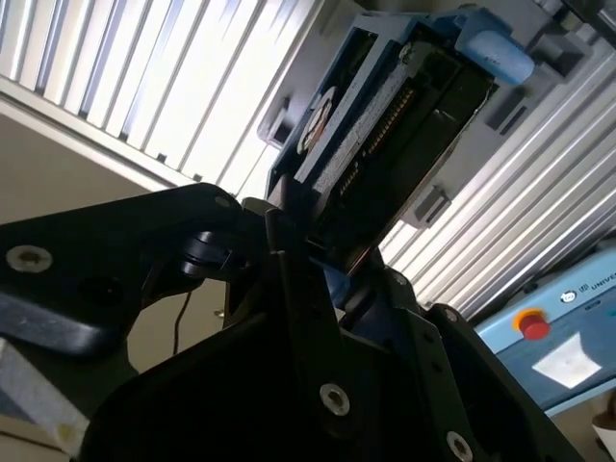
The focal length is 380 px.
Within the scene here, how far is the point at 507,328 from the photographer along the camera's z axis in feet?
1.455

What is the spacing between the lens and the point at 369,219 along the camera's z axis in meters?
0.122

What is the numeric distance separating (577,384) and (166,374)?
0.613 metres

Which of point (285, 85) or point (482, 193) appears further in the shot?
point (482, 193)

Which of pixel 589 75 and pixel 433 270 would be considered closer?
pixel 589 75

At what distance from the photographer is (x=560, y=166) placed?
0.387 metres

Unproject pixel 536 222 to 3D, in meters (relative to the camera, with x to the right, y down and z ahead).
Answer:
(0.255, -0.008, 0.420)

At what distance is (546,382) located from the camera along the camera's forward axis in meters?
0.503

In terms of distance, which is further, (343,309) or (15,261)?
(343,309)

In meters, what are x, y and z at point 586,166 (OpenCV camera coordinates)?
(0.287, -0.066, 0.386)

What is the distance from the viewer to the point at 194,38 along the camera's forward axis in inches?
12.90

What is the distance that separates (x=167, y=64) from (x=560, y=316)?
1.623 feet

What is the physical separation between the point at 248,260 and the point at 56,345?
0.174ft

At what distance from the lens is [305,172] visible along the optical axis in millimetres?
154

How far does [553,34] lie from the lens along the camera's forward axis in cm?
30.9

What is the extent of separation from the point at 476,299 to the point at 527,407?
421 millimetres

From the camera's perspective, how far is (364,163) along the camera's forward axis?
0.119 meters

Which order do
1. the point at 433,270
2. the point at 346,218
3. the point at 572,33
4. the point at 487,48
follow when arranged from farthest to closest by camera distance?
the point at 433,270 → the point at 572,33 → the point at 346,218 → the point at 487,48

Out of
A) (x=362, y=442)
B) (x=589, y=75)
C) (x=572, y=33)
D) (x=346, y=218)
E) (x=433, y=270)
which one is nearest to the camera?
(x=362, y=442)

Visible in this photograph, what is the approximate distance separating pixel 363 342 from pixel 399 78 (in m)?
0.078

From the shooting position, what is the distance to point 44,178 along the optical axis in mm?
395

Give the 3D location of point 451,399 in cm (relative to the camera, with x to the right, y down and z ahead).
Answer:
(3.0, 3.5, 7.8)

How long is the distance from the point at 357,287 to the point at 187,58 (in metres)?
0.296
